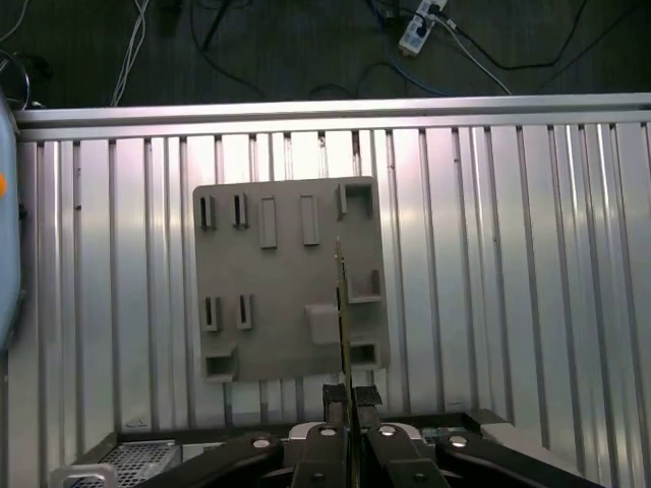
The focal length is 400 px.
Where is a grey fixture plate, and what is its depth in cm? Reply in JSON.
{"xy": [265, 236], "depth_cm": 43.8}
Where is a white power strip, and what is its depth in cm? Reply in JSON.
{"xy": [410, 45], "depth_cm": 136.1}
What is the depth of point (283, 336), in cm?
44.2
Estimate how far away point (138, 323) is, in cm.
44.2
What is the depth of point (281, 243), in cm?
44.8
